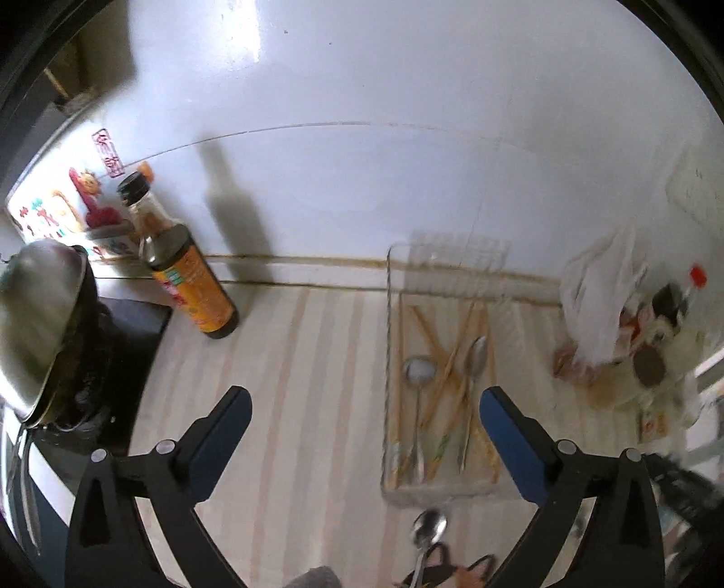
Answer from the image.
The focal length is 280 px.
At which pixel can you see the white plastic bag, and how far away, in m? Don't guess: give "none" if it isn't shown.
Answer:
column 597, row 299, 0.234 m
how far away is the narrower spoon at column 473, row 385 from the camera in this shot
Don't guess: give "none" if it isn't shown.
Answer:
0.306 m
So how far is the striped desk at column 294, row 385 from the surface at column 423, row 536? Don't guess: give "none" if it isn't shown.
Answer:
0.230 m
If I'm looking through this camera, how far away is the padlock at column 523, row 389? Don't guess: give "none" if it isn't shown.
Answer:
none
For this image, determine the depth of the surface at column 504, row 185.
Answer:
0.235 m
